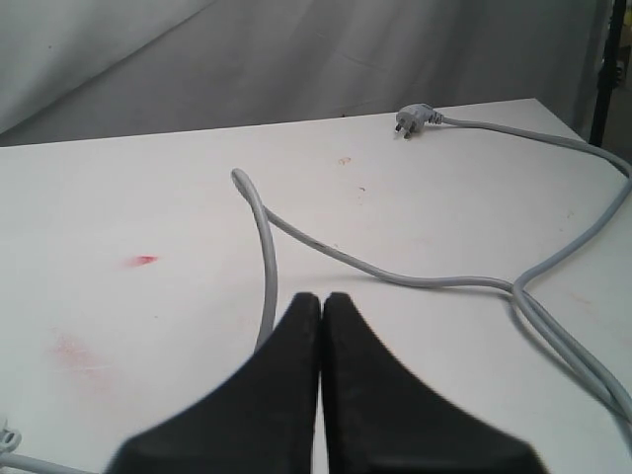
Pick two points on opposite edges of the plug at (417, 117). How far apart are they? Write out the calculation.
True span ~ 5.4 cm
Endpoints: (395, 127), (434, 110)
Apparent span = sqrt((434 - 395)**2 + (127 - 110)**2) = 43 px
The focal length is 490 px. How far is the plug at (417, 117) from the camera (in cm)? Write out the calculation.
Depth = focal length * true span / apparent span = 490 * 5.4 / 43 = 61.5 cm
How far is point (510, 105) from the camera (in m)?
0.67
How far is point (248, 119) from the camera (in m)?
0.99
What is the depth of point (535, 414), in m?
0.29
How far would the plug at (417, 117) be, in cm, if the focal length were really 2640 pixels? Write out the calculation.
Depth = focal length * true span / apparent span = 2640 * 5.4 / 43 = 331.5 cm
